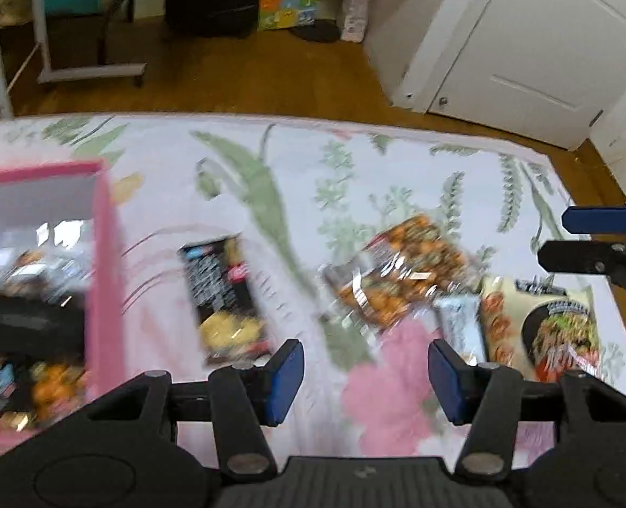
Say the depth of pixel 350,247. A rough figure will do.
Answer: 42 centimetres.
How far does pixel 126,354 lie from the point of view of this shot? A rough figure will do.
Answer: 31 centimetres.
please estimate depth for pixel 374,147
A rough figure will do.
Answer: 52 centimetres.
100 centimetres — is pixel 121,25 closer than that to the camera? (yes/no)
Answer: No.
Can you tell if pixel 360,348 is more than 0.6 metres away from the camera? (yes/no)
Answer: No.
